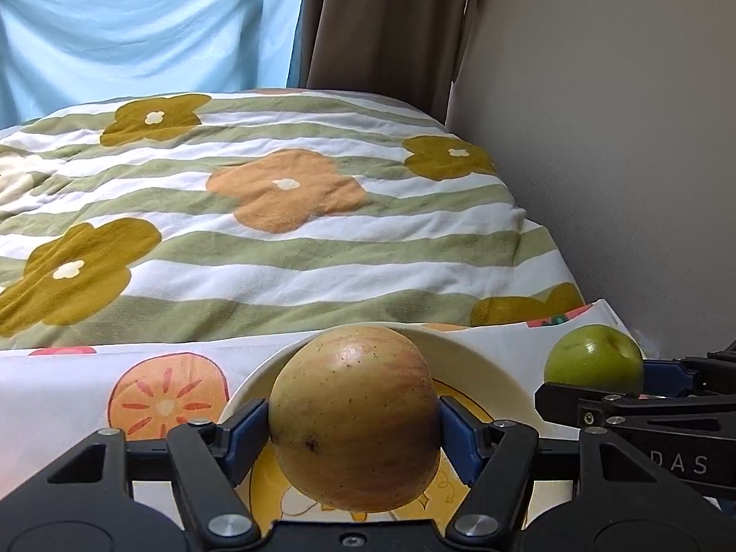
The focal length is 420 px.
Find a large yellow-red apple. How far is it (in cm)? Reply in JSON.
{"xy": [354, 417], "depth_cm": 11.7}
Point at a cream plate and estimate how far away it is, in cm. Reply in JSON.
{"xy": [478, 370], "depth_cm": 25.9}
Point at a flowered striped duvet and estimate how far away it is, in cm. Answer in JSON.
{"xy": [248, 214], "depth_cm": 66.9}
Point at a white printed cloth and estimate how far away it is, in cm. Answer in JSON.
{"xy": [25, 398], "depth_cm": 21.8}
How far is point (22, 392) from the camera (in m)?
0.220
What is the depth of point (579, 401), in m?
0.158
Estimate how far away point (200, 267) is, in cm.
56.7
